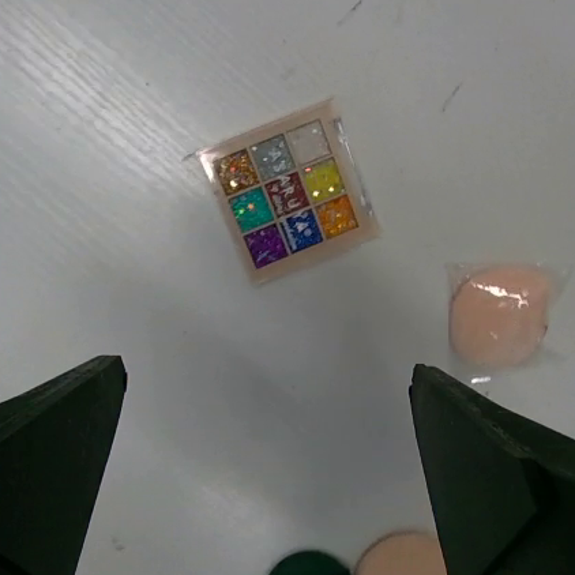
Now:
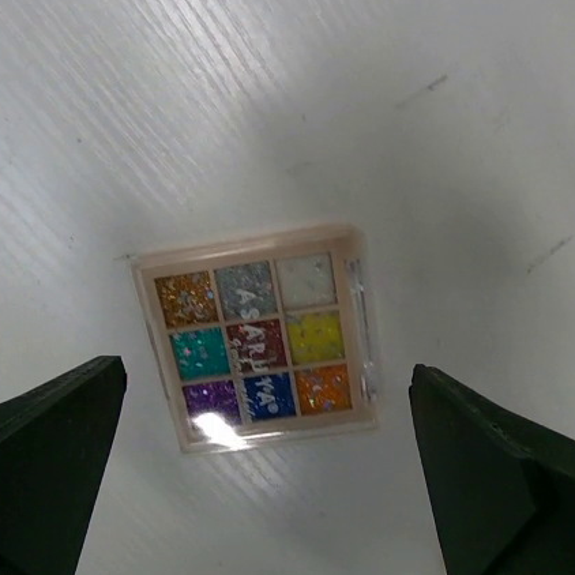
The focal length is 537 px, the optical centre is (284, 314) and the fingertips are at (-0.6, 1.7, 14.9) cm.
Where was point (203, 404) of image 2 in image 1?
[259, 245]
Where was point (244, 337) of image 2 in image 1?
[278, 189]
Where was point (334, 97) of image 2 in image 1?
[298, 25]
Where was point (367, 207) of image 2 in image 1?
[335, 85]
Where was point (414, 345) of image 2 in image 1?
[386, 171]
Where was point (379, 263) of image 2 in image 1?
[350, 123]
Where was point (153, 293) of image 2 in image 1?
[214, 172]
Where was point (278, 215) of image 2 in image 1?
[282, 103]
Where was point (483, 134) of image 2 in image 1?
[391, 29]
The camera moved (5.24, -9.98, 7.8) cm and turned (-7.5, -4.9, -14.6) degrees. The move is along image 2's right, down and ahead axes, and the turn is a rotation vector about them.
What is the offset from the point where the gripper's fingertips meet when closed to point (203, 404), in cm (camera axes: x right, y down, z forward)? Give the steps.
Same point in image 1: (259, 245)
Lens distortion: small
Corrected for the turn = (259, 245) rotated by (7.5, 4.9, 14.6) degrees = (332, 174)
Disparity in y = 174 − 404 = -230 px
Pixels from centre = 174 − 314 = -140 px
Depth = (focal length × move down − pixels from centre × move ahead) ÷ disparity = (537 × (-9.98) − (-140) × 7.8) ÷ (-230) = (-5359.26 − (-1092)) ÷ (-230) = -4267.26 ÷ (-230) = 18.6 cm
Right of the camera = (x − centre x) × depth ÷ focal length = (203 − 284) × 18.6 ÷ 537 = -2.8 cm
Down from the camera = (y − centre y) × depth ÷ focal length = (404 − 314) × 18.6 ÷ 537 = 3.1 cm
Offset = (right, down, depth) − fingertips = (-2.8, 3.1, 18.6) − (-0.6, 1.7, 14.9) = (-2.2, 1.4, 3.7) cm
Would the fingertips close on that exact spot? no
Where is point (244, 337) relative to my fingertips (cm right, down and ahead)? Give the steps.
Same point in image 1: (278, 189)
Lens distortion: small
Corrected for the turn = (278, 189) rotated by (7.5, 4.9, 14.6) degrees = (367, 121)
Disparity in y = 121 − 337 = -216 px
Pixels from centre = 121 − 314 = -193 px
Depth = (focal length × move down − pixels from centre × move ahead) ÷ disparity = (537 × (-9.98) − (-193) × 7.8) ÷ (-216) = (-5359.26 − (-1505.4)) ÷ (-216) = -3853.86 ÷ (-216) = 17.8 cm
Right of the camera = (x − centre x) × depth ÷ focal length = (244 − 284) × 17.8 ÷ 537 = -1.3 cm
Down from the camera = (y − centre y) × depth ÷ focal length = (337 − 314) × 17.8 ÷ 537 = 0.8 cm
Offset = (right, down, depth) − fingertips = (-1.3, 0.8, 17.8) − (-0.6, 1.7, 14.9) = (-0.7, -0.9, 2.9) cm
Would the fingertips close on that exact spot? no
